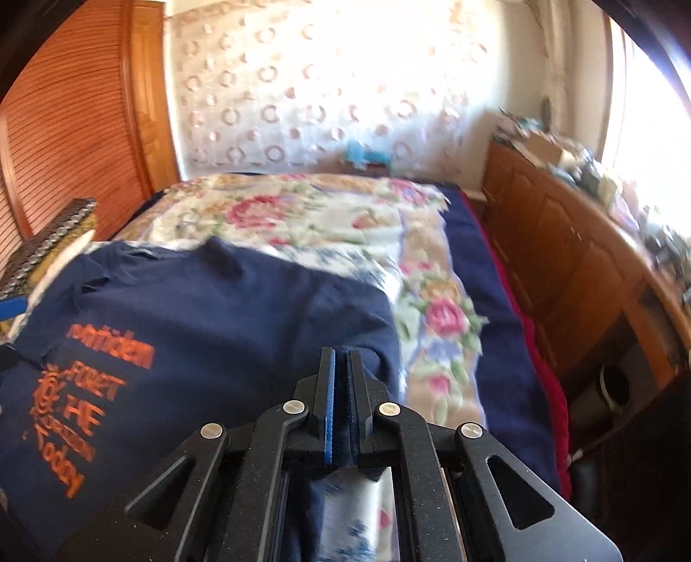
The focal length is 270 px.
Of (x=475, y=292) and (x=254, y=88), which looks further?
(x=254, y=88)

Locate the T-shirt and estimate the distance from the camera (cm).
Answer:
[207,311], 22.8 cm

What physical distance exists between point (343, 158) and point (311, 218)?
108.5cm

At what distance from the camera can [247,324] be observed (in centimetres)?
21.7

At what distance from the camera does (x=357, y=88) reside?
4.630 ft

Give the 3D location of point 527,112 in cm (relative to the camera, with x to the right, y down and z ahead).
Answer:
(138.5, -127.8, 125.5)

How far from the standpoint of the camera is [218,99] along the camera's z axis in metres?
1.468

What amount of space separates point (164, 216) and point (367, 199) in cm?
86.2

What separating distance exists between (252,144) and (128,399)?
201.8 centimetres

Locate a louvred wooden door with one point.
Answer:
(64,143)

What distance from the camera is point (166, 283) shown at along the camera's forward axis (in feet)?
0.855

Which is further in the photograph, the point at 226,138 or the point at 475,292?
the point at 226,138

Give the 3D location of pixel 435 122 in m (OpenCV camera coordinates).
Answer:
(0.654, -1.108, 1.472)

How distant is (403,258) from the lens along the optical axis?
29.76 inches

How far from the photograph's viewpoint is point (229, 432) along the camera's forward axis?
69 mm

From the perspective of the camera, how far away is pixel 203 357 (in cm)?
19.3

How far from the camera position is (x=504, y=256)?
142.0cm

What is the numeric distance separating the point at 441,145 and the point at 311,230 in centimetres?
133.6

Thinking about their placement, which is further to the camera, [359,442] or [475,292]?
[475,292]
